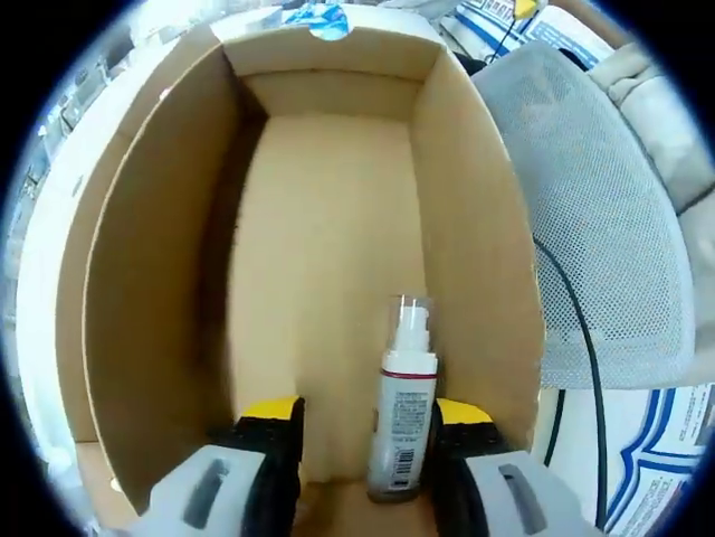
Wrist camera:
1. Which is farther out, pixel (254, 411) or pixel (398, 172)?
pixel (398, 172)
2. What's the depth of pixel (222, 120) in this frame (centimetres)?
11.0
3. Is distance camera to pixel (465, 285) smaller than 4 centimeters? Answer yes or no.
no
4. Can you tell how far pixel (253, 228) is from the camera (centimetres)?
13.6
